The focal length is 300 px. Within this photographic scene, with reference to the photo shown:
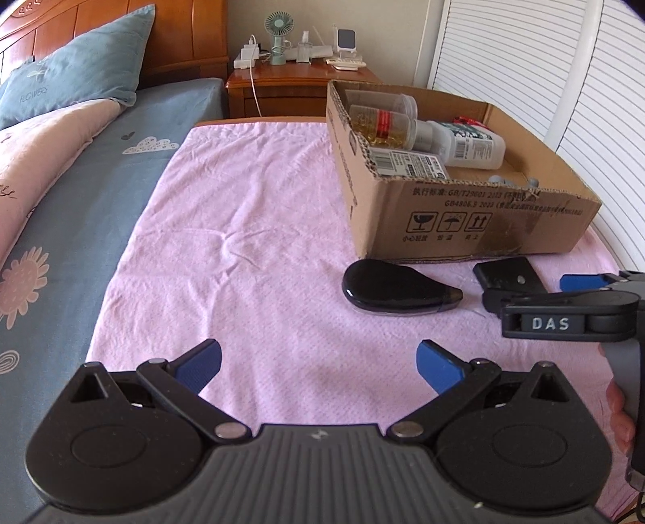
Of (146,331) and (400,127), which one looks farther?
(400,127)

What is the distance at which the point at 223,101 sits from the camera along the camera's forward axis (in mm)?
790

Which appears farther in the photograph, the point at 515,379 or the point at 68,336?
the point at 68,336

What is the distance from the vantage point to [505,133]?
1.099 ft

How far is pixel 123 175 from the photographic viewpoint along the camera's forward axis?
0.443 m

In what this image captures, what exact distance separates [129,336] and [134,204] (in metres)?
0.303

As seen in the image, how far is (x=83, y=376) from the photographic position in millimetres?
69

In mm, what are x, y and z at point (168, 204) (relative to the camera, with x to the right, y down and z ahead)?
(-147, -65, 263)

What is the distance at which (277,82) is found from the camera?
747mm

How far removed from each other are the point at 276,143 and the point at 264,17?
94.1 cm

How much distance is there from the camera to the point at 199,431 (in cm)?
6.0

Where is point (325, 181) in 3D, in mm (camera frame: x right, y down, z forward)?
(6, -89, 293)

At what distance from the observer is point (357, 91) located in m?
0.315

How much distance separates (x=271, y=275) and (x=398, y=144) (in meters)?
0.197

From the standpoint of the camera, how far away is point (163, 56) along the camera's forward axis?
0.744 m

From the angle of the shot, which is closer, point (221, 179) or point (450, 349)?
point (450, 349)

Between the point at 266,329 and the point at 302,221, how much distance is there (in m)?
0.103
